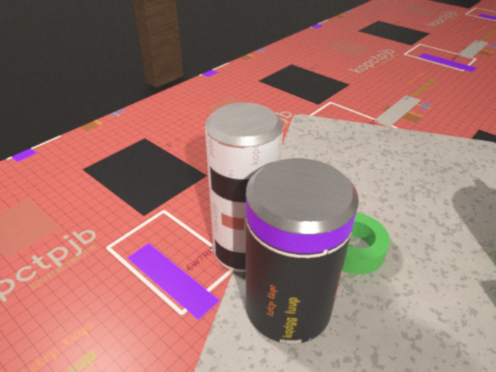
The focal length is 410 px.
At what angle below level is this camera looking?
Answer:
around 40°
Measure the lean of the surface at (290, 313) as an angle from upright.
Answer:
around 0°
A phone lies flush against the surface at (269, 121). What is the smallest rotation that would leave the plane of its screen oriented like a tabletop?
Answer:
around 0°
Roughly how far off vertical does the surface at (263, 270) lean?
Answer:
around 0°
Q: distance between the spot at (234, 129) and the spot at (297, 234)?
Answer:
around 8.5 cm
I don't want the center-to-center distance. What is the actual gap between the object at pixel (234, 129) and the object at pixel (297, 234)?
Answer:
around 0.7 cm
